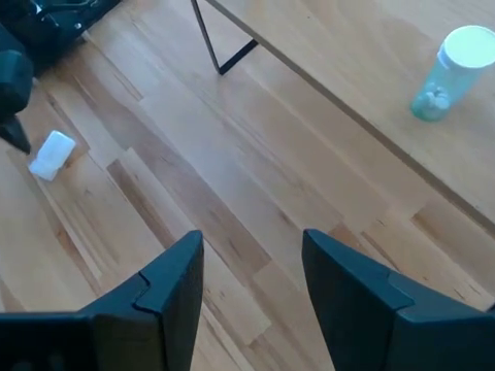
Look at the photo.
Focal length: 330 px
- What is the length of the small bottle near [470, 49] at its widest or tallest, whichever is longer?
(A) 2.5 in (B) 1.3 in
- A
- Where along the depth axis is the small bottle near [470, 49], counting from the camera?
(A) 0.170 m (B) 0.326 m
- A
